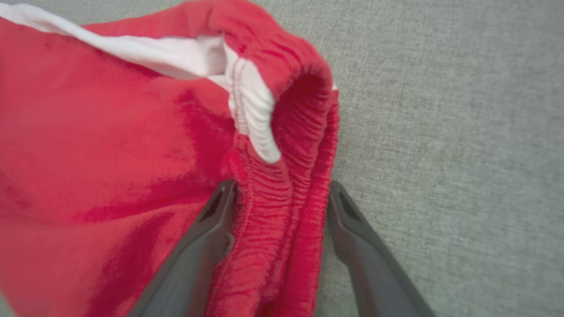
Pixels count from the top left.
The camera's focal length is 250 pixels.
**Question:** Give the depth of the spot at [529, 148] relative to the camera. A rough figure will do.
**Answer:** about 0.09 meters

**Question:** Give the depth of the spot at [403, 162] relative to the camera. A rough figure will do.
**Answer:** about 0.10 meters

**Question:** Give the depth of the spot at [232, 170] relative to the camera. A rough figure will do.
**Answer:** about 0.10 meters

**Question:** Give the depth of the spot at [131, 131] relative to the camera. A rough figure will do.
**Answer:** about 0.11 meters

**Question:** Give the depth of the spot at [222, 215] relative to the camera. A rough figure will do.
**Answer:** about 0.08 meters

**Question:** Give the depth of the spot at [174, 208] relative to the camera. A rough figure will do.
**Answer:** about 0.10 meters

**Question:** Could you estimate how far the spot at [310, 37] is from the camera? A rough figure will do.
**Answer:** about 0.13 meters

